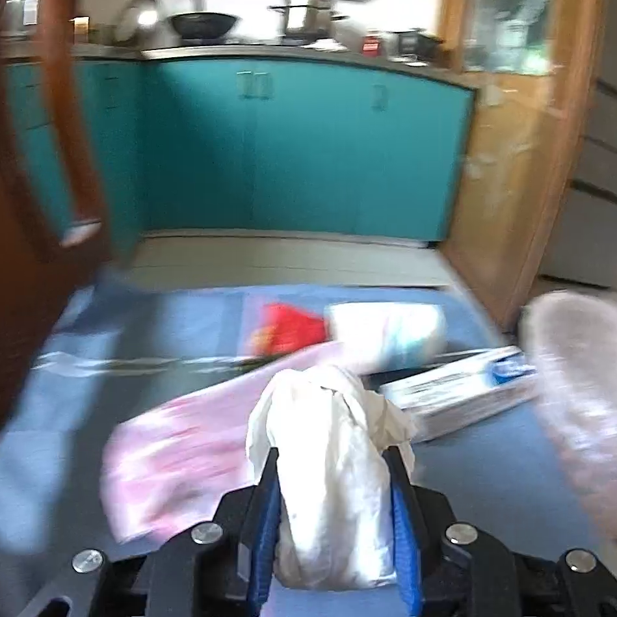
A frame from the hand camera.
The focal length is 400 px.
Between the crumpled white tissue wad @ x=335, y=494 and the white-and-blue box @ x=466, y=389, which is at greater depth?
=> The white-and-blue box.
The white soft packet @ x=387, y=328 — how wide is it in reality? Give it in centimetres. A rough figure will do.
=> 10 cm.
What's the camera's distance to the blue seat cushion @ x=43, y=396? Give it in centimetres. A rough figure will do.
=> 28 cm.
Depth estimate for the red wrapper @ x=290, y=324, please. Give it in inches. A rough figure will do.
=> 12 in.
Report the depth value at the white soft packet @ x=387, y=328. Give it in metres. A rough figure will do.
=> 0.33 m.
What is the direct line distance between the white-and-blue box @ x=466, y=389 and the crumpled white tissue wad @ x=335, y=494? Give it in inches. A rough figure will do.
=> 9 in.
